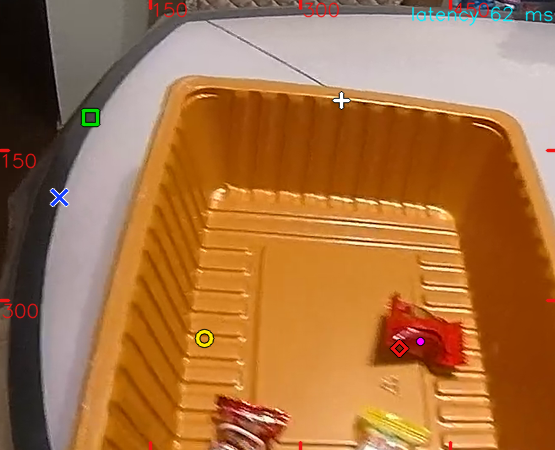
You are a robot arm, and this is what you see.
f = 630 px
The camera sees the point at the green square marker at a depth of 459 mm.
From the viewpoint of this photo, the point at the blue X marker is 398 mm away.
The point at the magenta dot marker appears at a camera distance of 311 mm.
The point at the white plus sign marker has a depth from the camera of 374 mm.
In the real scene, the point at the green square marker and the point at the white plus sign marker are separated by 198 mm, point to point.
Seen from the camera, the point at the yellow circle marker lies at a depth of 325 mm.
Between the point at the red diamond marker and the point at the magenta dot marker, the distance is 11 mm.
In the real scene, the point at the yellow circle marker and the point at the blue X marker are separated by 150 mm, point to point.
